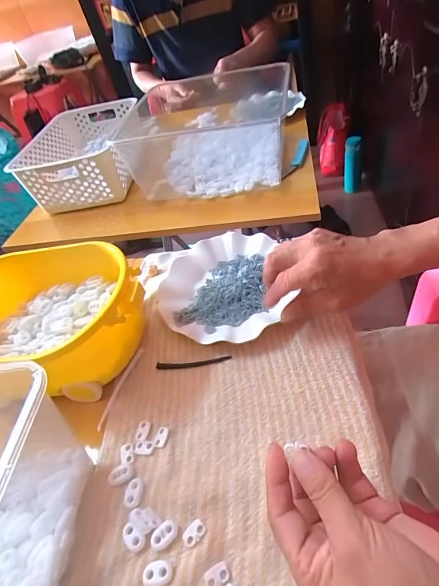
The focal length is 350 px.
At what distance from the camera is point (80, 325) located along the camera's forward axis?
1.413 feet

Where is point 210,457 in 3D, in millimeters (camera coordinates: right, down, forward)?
(-7, 150, 340)

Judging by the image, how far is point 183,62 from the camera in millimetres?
1213

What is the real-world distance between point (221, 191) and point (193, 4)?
33.80 inches

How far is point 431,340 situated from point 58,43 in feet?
9.130

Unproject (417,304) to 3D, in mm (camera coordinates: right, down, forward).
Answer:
(258, 14, 444)

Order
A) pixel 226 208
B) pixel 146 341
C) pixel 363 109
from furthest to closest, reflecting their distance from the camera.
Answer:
pixel 363 109 > pixel 226 208 > pixel 146 341

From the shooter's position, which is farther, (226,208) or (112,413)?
(226,208)

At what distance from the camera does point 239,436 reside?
34.7 centimetres

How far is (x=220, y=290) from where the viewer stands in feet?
1.502

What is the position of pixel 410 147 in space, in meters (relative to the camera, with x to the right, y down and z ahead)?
(0.658, -0.502, 1.129)

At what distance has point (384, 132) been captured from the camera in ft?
3.906

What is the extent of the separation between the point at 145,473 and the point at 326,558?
179 millimetres

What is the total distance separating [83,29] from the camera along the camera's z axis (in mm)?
1988

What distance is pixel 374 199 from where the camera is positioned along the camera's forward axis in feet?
4.459

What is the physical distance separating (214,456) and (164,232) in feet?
1.277

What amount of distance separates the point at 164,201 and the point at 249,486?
0.499 m

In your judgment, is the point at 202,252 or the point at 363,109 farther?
the point at 363,109

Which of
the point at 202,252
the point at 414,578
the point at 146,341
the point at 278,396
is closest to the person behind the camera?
the point at 414,578

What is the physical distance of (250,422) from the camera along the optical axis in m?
0.353

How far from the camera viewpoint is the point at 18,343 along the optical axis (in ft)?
1.454

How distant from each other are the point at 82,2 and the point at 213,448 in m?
1.818

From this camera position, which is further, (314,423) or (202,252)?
(202,252)
